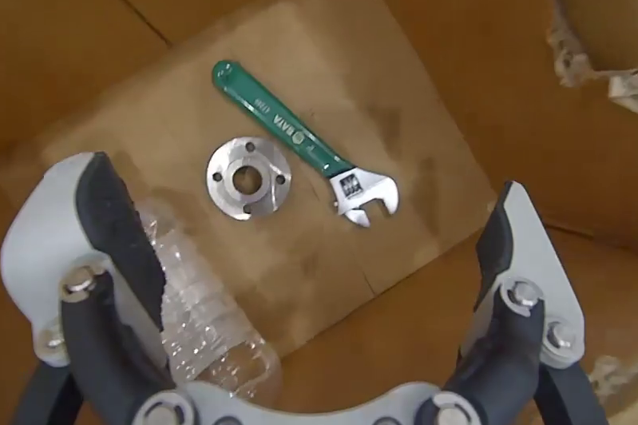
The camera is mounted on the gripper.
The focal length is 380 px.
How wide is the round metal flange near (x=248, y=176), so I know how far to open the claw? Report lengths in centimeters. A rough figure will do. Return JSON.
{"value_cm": 6}
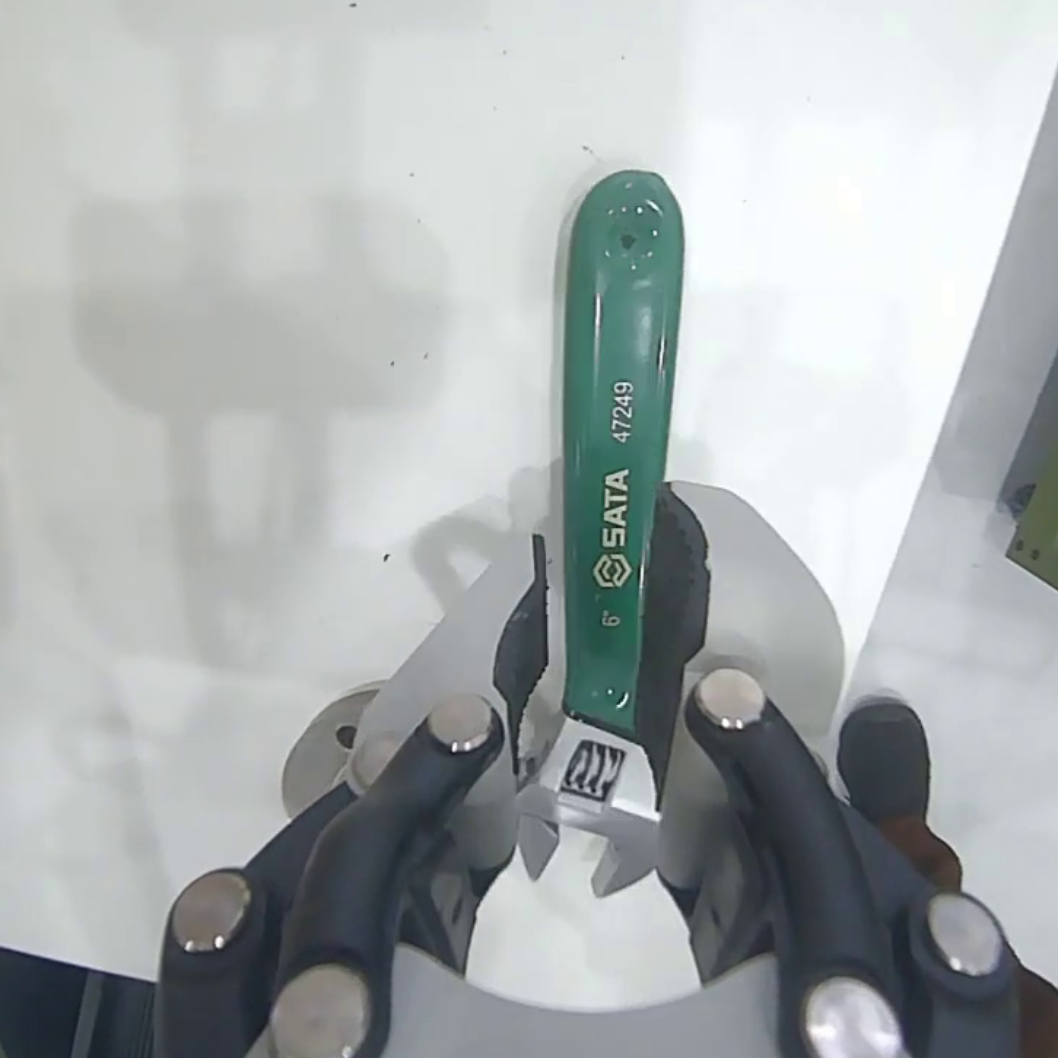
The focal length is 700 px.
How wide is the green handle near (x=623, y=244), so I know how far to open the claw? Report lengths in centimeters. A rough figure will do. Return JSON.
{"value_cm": 2}
